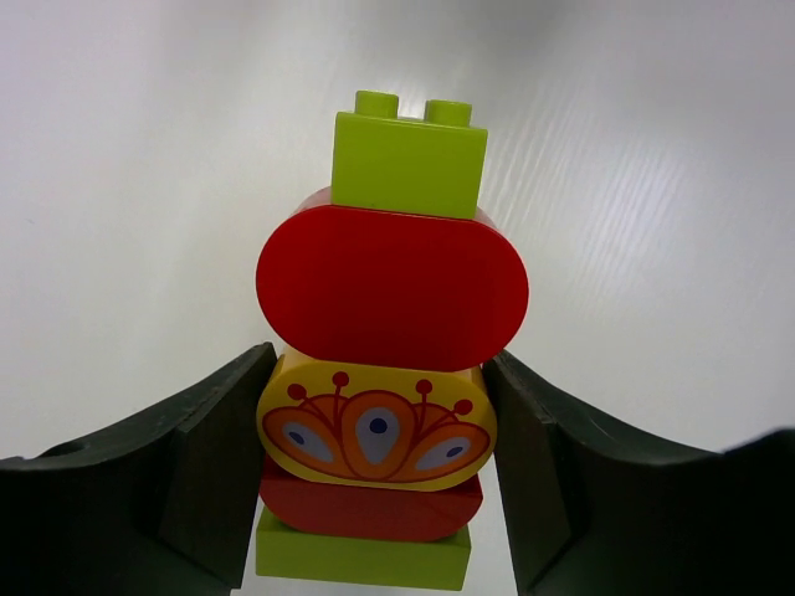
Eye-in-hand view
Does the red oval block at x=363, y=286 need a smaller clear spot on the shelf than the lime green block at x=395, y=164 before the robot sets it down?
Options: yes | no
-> no
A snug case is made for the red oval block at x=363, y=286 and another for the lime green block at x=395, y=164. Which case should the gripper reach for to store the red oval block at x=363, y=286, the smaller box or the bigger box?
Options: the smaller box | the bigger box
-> the bigger box
